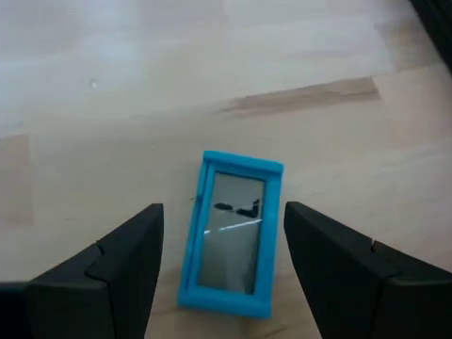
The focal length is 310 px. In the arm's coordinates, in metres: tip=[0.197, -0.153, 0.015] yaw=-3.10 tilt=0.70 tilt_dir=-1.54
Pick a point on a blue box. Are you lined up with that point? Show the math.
Blue box: pixel (232, 234)
Where the gripper would land, going straight down: (226, 233)
Offset right in the image ≈ 0.002 m
Offset up in the image ≈ 0.000 m
Image right, in the arm's axes = (cos(yaw), sin(yaw)) = (cos(-3.10), sin(-3.10)) = (-0.999, -0.042)
Image up, in the arm's axes = (-sin(yaw), cos(yaw)) = (0.042, -0.999)
Move = offset right × image right + offset up × image up = 0.002 × (-0.999, -0.042) + 0.000 × (0.042, -0.999) = (-0.002, 0.000) m
Goal = tip + move = (0.197, -0.153) + (-0.002, 0.000) = (0.195, -0.153) m
Distance to move = √((-0.002)² + 0.000²) = 0.002 m
Lined up (within 0.02 m)? 0.002 < 0.02, so yes
